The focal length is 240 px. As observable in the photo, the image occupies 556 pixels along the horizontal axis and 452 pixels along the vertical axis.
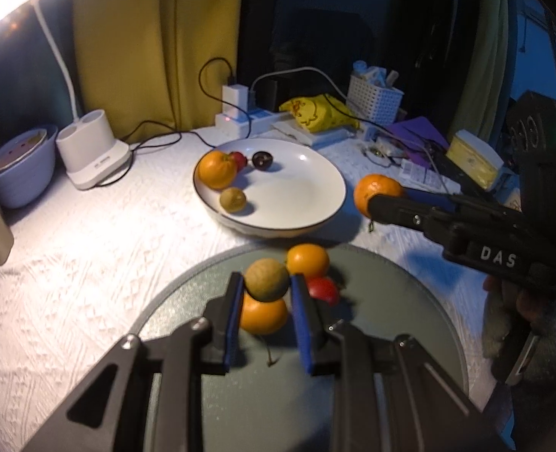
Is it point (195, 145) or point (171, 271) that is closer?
point (171, 271)

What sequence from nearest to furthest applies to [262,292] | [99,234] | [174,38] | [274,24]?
[262,292], [99,234], [174,38], [274,24]

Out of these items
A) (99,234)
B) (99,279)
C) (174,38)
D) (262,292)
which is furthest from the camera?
(174,38)

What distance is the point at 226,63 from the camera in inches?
12.44

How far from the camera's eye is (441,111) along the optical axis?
2.375 ft

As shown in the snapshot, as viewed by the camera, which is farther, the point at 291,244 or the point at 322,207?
the point at 322,207

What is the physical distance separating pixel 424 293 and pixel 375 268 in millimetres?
66

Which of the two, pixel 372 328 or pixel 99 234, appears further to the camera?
pixel 99 234

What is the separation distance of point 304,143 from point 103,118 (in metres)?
0.328

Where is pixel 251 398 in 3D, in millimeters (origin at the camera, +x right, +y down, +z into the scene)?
(-17, 120, 129)

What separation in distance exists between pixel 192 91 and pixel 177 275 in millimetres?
315

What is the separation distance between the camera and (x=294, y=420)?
121 millimetres

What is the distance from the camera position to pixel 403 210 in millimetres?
130

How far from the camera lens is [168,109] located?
33.8 cm

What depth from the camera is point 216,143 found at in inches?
14.12

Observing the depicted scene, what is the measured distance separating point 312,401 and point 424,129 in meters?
0.572

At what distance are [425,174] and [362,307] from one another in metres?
0.294

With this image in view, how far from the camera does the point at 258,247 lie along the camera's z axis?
224 mm

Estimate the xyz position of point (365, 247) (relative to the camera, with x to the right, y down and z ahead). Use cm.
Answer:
(9.7, 2.4, 24.6)

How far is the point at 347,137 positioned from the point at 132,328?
1.525ft

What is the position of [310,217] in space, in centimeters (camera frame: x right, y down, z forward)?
(3.5, -1.0, 25.6)

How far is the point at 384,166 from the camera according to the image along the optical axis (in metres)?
0.377

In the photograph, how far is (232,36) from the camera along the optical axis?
27.3 cm
